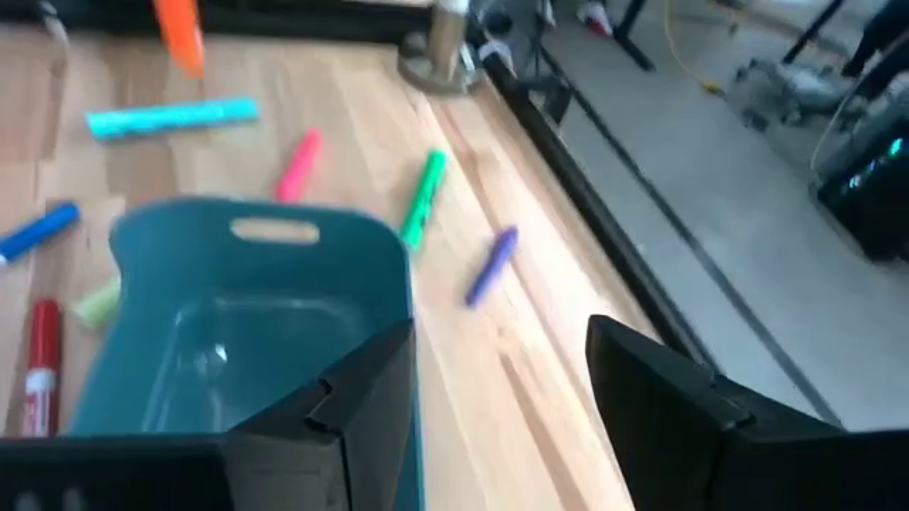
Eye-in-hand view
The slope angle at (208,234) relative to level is 79°.
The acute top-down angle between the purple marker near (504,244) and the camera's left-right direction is 62°.
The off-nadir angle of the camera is 41°.
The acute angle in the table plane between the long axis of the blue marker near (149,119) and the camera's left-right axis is 32°.
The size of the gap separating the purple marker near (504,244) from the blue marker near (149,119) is 233 mm.
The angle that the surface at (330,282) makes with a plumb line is 9°.
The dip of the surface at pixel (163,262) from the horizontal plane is 80°.
